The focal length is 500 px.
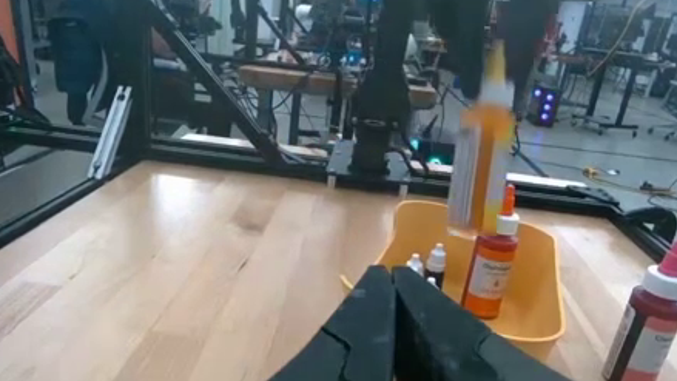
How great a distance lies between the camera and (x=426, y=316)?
8.1cm

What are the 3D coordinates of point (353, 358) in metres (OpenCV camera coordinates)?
(0.002, 0.023, 0.067)

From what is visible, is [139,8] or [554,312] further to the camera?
[139,8]

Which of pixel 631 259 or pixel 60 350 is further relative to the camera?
pixel 631 259

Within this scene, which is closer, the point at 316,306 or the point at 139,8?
the point at 316,306

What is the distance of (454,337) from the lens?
73mm

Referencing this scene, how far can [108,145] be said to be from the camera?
0.688 metres

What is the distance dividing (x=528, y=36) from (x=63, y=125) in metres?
0.753

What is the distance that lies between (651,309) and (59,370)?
1.350 ft

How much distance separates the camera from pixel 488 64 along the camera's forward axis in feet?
1.016

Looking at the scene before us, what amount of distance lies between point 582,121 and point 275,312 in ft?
14.505

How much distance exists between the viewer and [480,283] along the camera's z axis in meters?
0.432

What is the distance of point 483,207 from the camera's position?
0.308 meters

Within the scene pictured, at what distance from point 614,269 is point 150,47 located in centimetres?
66.8

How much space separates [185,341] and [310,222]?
26.3 cm

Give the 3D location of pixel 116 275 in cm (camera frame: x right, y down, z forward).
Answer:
(-20.2, 7.7, 44.9)

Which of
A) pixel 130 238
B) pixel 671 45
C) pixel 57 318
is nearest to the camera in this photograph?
pixel 57 318

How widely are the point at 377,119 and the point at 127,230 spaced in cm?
36.5

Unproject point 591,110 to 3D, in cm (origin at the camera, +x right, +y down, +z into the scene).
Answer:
(209.6, -66.2, 420.5)

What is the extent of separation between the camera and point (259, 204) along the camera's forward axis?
2.147 feet

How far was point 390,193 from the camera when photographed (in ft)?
2.454

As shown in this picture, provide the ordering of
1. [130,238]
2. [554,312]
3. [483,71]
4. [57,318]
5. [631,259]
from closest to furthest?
[483,71] → [554,312] → [57,318] → [130,238] → [631,259]

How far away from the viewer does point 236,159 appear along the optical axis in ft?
2.543
